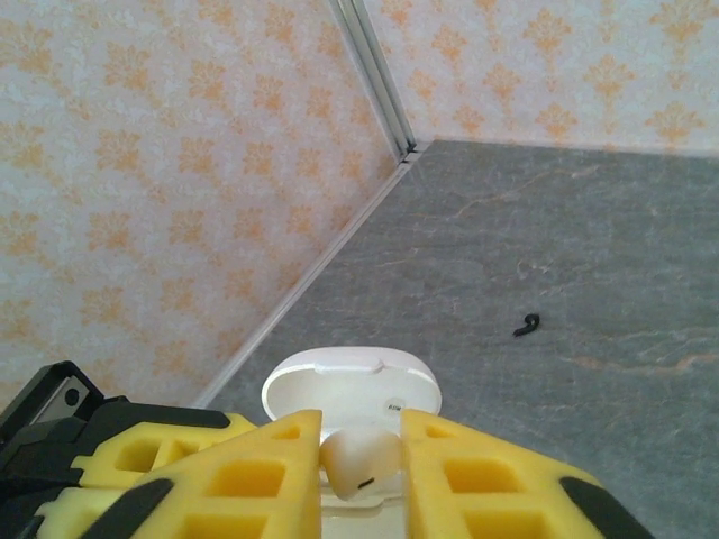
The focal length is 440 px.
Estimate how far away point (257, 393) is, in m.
0.552
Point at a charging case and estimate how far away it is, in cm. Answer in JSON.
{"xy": [361, 386], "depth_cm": 11.4}
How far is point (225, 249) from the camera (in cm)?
64.0
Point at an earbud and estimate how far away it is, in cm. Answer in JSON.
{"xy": [361, 457], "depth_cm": 9.5}
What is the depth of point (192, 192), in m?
0.584
